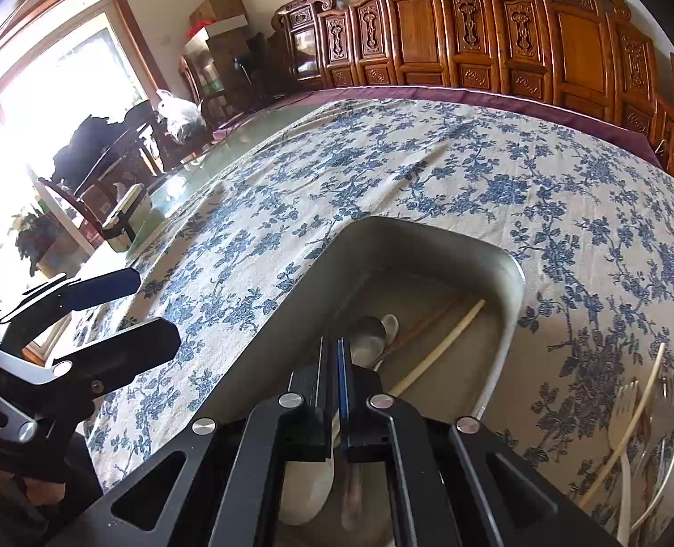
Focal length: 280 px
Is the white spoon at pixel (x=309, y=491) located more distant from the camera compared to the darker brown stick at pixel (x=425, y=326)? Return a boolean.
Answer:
False
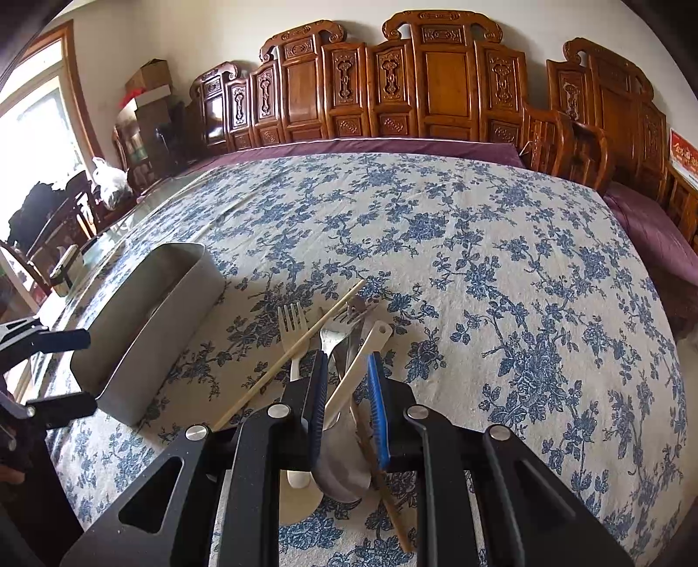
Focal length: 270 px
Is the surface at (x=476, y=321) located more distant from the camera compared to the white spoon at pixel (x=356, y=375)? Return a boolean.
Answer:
True
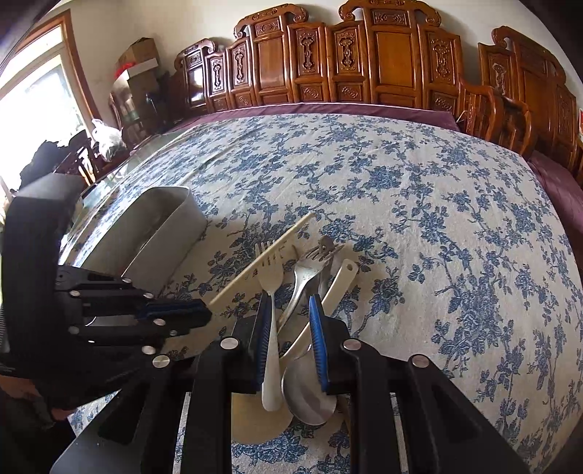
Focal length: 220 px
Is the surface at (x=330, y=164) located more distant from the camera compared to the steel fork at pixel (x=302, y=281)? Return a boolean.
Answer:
True
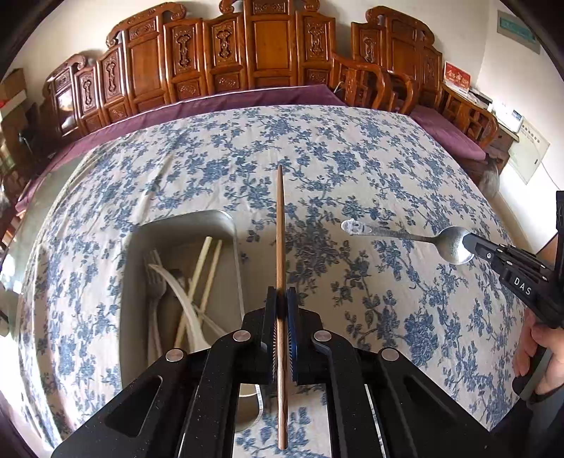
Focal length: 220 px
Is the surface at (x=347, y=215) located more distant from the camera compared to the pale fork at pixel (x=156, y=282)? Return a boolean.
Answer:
True
